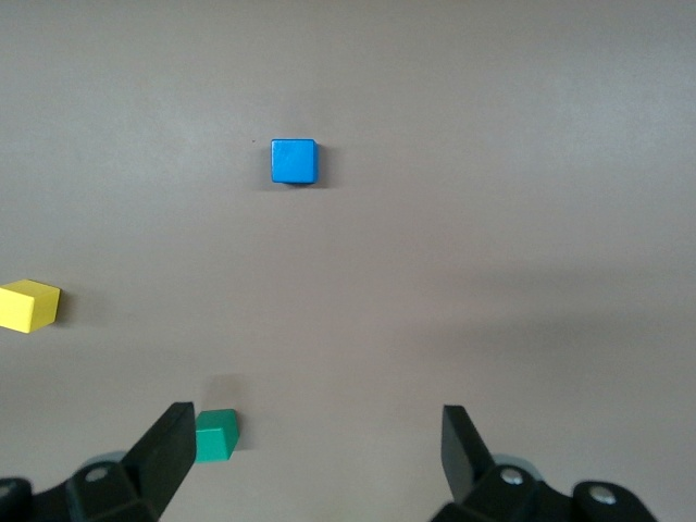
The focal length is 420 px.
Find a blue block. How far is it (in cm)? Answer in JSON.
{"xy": [295, 162], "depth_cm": 48.3}
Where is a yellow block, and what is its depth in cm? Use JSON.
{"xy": [27, 305], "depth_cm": 51.8}
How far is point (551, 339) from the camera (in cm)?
56.8
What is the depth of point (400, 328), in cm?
57.0
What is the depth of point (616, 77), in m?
0.509
